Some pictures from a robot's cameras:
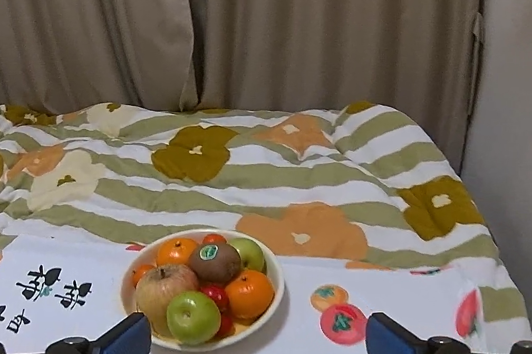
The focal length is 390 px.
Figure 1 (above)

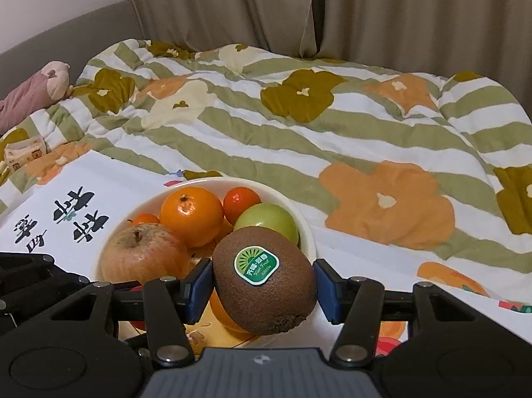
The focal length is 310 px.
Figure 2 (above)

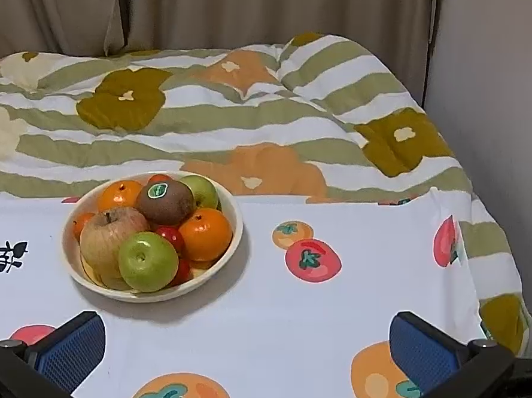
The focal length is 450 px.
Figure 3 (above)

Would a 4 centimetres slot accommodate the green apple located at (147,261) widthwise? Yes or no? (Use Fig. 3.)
no
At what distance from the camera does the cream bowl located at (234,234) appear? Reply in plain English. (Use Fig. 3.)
The cream bowl located at (234,234) lies at roughly 46.1 centimetres from the camera.
